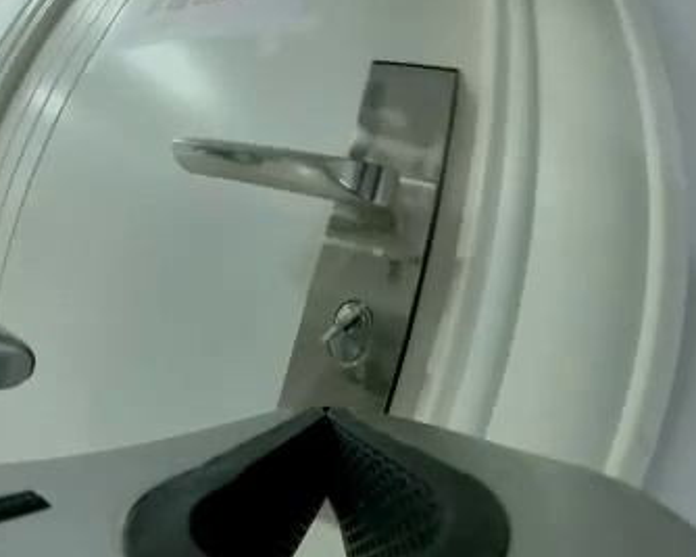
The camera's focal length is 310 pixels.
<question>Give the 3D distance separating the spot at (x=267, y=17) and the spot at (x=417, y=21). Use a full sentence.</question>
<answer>The distance of the spot at (x=267, y=17) from the spot at (x=417, y=21) is about 15 cm.</answer>
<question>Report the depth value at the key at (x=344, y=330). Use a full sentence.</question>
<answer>Seen from the camera, the key at (x=344, y=330) lies at a depth of 19 cm.</answer>
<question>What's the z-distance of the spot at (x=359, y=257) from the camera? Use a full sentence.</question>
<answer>Measured from the camera, the spot at (x=359, y=257) is 19 cm away.</answer>
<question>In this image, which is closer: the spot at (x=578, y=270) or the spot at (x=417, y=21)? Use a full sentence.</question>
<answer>Of the spot at (x=578, y=270) and the spot at (x=417, y=21), the camera is closer to the spot at (x=578, y=270).</answer>
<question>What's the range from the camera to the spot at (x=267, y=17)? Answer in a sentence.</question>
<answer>The distance between the camera and the spot at (x=267, y=17) comes out to 25 cm.</answer>
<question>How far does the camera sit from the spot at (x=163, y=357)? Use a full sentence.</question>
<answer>The estimated depth of the spot at (x=163, y=357) from the camera is 22 cm.</answer>
